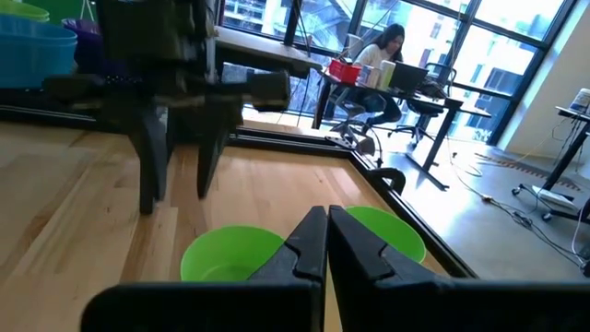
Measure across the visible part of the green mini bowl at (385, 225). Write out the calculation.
Actual size ≈ 10.5 cm
Edge pixels: (361, 206), (425, 254)
Apparent size = √((425 − 361)² + (254 − 206)²) = 80 px
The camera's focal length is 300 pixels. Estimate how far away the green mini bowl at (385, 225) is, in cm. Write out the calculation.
Depth = focal length × actual size / apparent size = 300 × 10.5 / 80 = 39.4 cm
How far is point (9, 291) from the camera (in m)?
0.25
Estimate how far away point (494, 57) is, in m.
4.33
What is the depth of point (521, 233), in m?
2.54
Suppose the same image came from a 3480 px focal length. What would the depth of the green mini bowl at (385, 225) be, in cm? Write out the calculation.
Depth = focal length × actual size / apparent size = 3480 × 10.5 / 80 = 456.8 cm
